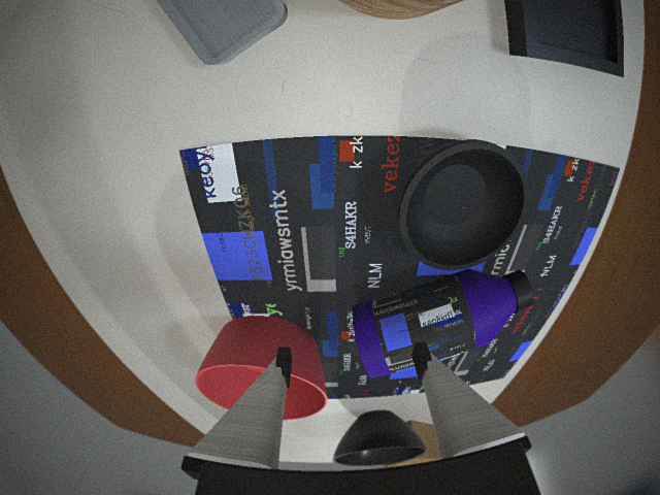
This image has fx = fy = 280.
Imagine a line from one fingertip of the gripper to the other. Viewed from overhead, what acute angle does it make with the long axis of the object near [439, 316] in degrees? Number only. 21
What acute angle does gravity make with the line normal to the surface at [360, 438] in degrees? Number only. 66
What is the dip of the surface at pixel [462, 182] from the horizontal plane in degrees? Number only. 0
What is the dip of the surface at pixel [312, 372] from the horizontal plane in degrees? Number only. 81
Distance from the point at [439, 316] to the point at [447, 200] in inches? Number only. 2.8
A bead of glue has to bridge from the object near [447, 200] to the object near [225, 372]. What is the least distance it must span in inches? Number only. 4.5
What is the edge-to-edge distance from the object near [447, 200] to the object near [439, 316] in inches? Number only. 0.3
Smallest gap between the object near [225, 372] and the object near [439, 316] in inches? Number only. 1.6
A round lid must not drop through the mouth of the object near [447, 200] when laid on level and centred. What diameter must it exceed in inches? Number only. 3.0
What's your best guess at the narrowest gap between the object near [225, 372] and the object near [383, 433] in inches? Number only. 4.5
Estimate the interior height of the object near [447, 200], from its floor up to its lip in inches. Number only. 0.8
